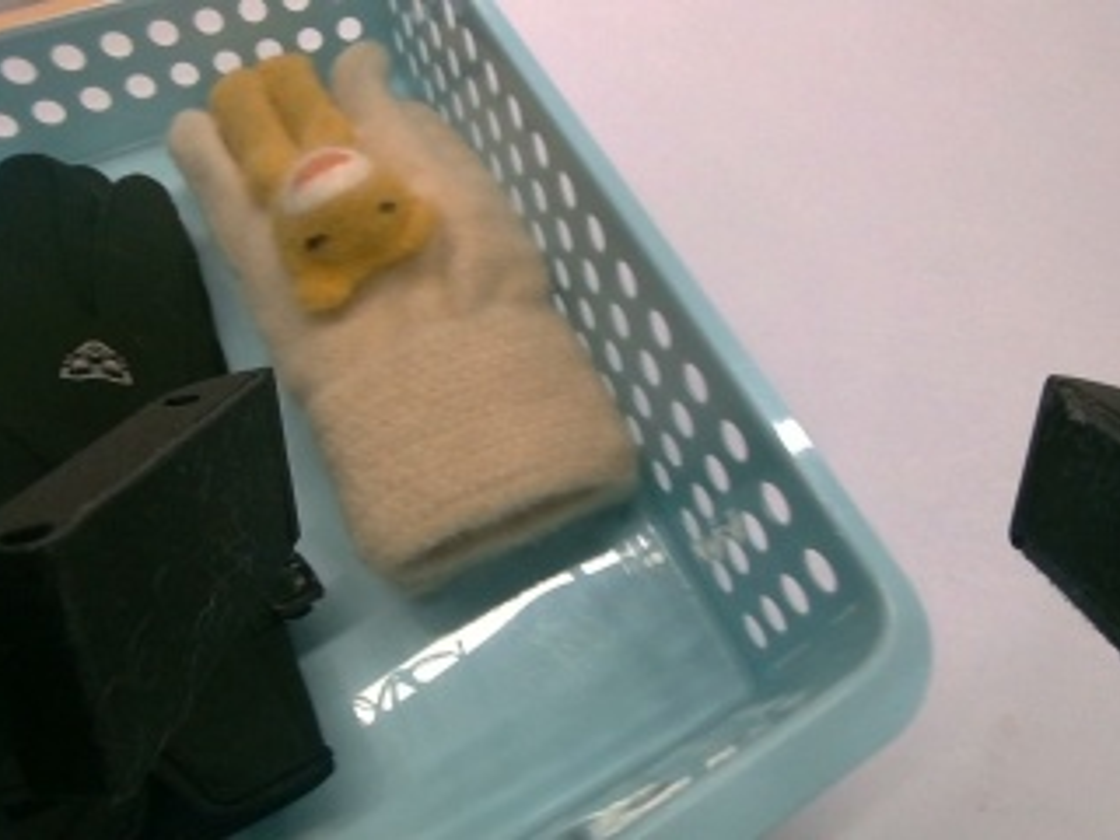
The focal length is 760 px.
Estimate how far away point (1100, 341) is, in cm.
25.6
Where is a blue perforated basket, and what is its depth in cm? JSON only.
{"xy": [635, 698], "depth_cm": 19.1}
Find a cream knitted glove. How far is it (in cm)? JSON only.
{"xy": [449, 390], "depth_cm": 18.2}
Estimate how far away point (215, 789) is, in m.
0.158
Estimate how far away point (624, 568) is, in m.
0.207
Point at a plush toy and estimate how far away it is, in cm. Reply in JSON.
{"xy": [351, 218], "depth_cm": 18.4}
